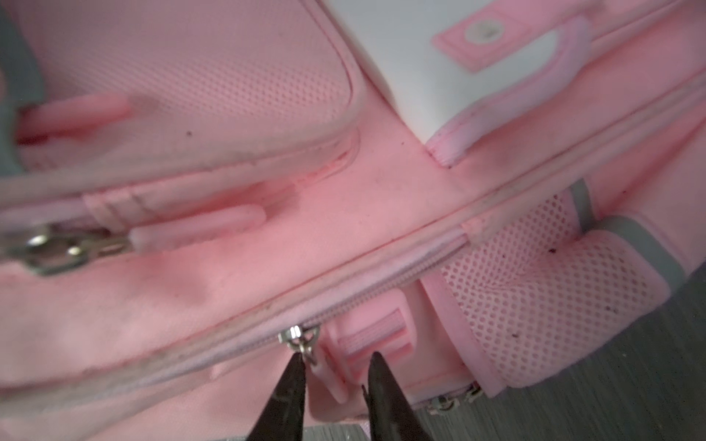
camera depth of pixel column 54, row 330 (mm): 63
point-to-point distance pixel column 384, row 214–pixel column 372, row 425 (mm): 62
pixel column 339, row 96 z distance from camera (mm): 82
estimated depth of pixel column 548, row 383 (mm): 138
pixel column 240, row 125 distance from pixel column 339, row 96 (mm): 33
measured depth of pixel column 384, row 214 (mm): 83
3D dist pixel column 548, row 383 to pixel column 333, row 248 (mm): 153
